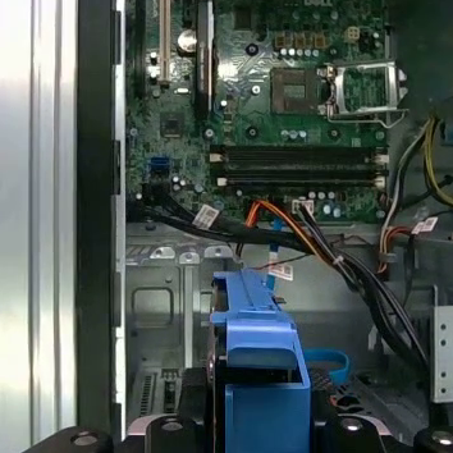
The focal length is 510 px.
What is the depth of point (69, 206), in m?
0.46
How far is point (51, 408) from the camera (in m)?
0.45
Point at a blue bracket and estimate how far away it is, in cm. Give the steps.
Pixel: (266, 411)
Edge pixels: (226, 387), (309, 380)
Apparent span = √((309 − 226)² + (387 − 380)²) = 83 px
Physical span ≈ 2.1 cm
Distance from the camera = focal length × physical span ÷ apparent span = 510 × 2.1 ÷ 83 = 12.9 cm
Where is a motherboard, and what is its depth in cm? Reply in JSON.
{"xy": [257, 72], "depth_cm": 46.0}
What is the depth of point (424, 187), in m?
0.48
